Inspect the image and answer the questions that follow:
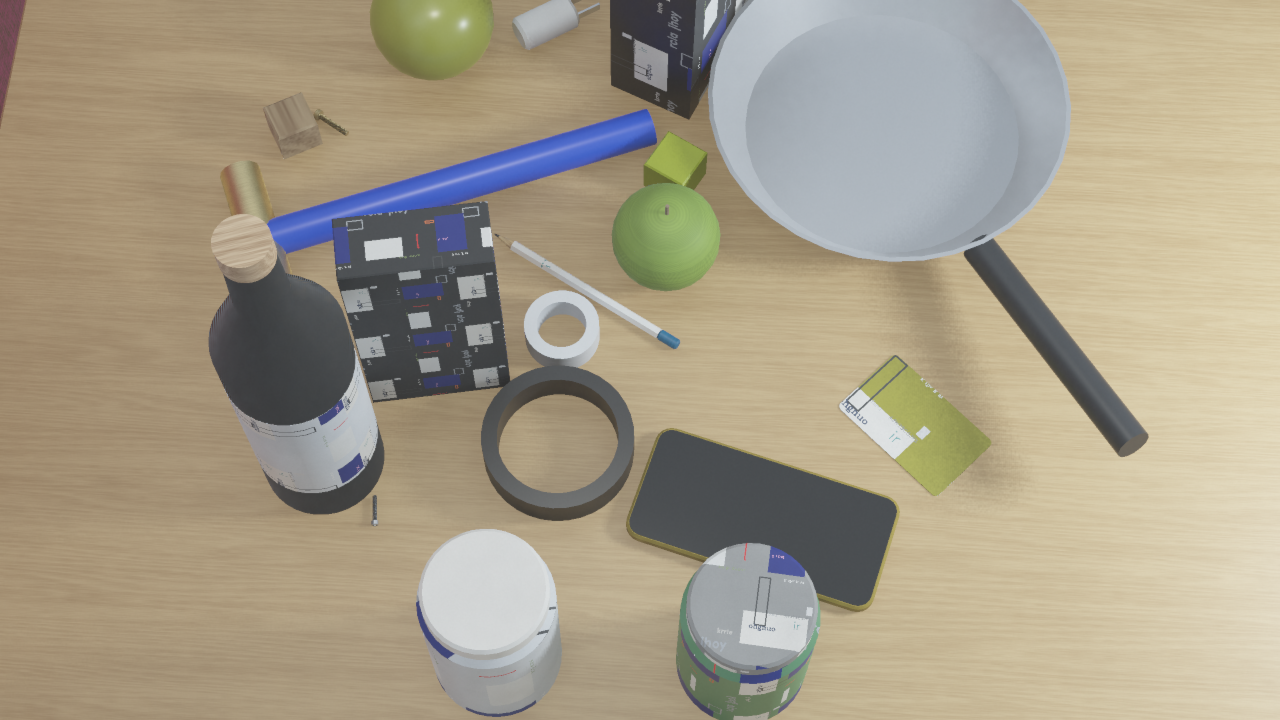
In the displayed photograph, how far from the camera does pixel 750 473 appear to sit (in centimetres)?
125.4

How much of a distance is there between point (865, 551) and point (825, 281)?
0.624 feet

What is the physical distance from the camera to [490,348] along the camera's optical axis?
122.7cm

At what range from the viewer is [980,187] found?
1.34 meters

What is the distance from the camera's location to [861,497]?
4.096 ft

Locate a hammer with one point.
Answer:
(437, 183)

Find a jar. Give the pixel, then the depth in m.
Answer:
(746, 632), 1.097 m

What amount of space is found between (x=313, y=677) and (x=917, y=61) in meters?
0.58

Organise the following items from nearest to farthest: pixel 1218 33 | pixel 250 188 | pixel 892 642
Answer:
pixel 892 642 → pixel 250 188 → pixel 1218 33

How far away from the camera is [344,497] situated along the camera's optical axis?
1233mm

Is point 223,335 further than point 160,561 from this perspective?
No

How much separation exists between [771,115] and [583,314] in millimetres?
201

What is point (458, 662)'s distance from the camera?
3.587ft

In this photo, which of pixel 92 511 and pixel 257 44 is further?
pixel 257 44

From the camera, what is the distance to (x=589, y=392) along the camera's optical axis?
1.27 metres

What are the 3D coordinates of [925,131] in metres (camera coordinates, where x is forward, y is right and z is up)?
(1.359, 0.194, 0.155)

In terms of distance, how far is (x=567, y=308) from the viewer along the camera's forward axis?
129.7 cm

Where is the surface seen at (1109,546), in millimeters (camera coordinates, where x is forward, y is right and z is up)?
(1245, 292, -116)

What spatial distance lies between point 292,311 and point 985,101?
549mm
